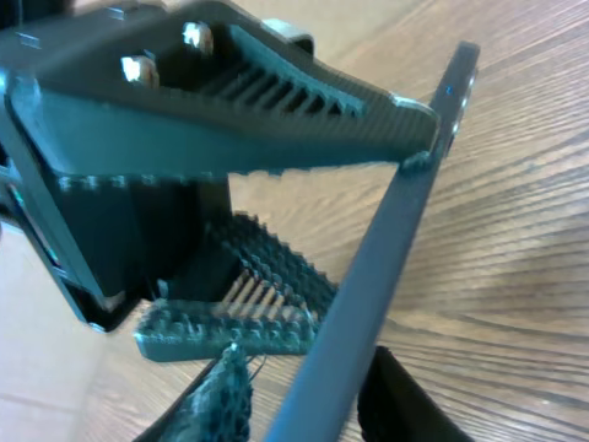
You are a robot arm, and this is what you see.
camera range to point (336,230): 395 mm
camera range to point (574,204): 223 mm
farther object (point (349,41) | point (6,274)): point (6,274)
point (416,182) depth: 79 mm
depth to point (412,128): 82 mm
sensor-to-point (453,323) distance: 251 mm
